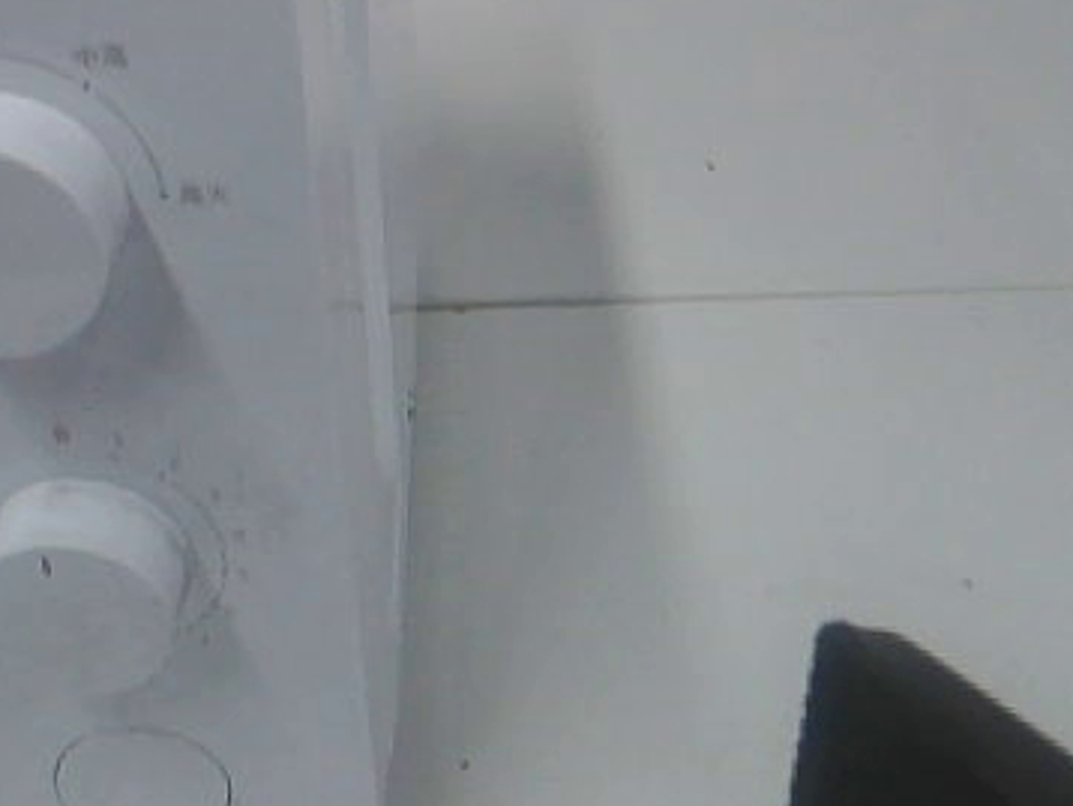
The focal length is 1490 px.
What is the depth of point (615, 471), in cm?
44.8
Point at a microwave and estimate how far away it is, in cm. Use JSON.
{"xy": [283, 55], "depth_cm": 21.3}
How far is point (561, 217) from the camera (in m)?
0.577
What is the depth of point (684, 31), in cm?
72.1
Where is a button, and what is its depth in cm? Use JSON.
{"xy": [145, 792], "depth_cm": 30.2}
